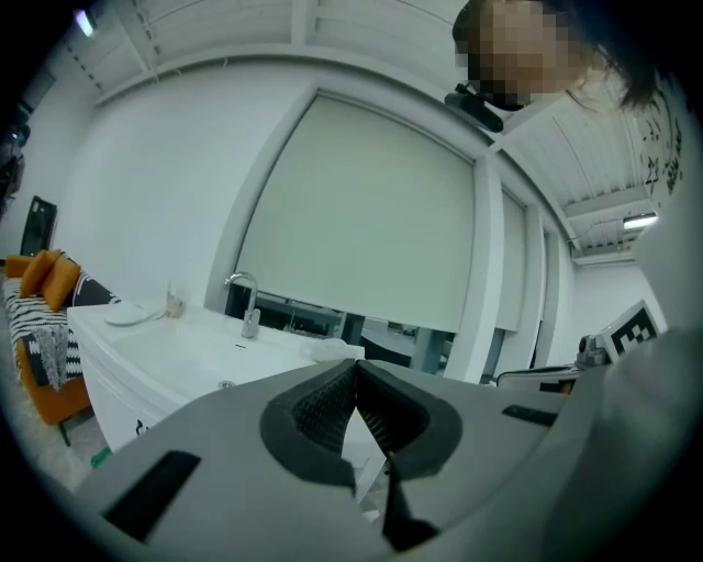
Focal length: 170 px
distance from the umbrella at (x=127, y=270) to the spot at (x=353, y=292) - not in the image
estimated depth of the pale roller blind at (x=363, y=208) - 951 millimeters
